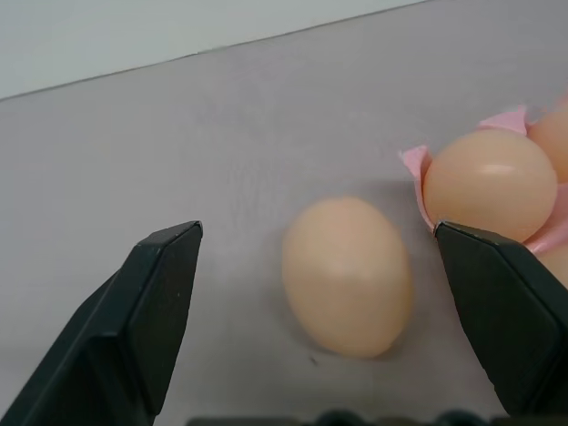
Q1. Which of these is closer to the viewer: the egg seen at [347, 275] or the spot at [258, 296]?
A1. The egg seen at [347, 275].

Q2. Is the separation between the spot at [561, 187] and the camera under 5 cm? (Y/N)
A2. N.

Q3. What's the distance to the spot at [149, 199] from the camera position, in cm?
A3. 14.0 cm.

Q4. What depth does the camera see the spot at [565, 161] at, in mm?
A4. 117 mm.

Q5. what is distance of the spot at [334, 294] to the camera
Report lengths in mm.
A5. 93 mm.

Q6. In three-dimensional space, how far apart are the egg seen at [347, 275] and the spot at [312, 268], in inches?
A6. 0.4 in.

